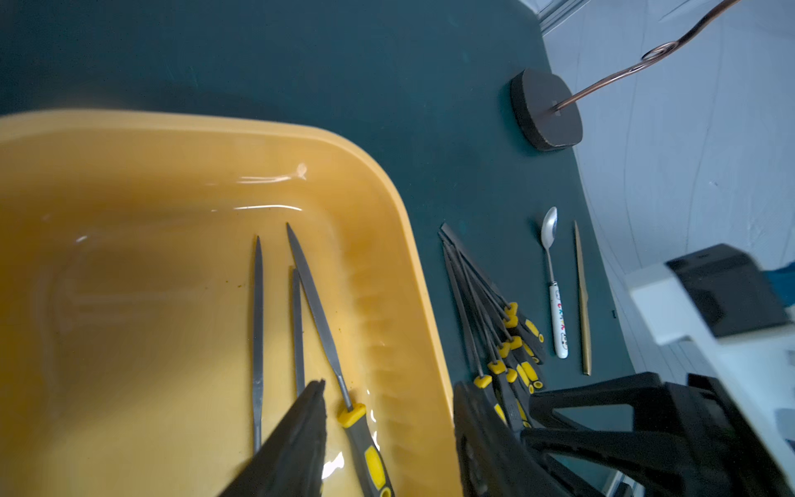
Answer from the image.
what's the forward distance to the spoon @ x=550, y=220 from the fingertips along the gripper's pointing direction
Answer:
27.9 cm.
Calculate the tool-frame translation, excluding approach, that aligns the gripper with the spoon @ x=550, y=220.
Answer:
20.8 cm right / 5.5 cm down.
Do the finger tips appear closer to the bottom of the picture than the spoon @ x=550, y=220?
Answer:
Yes.
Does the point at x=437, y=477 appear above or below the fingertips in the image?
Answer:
Below.
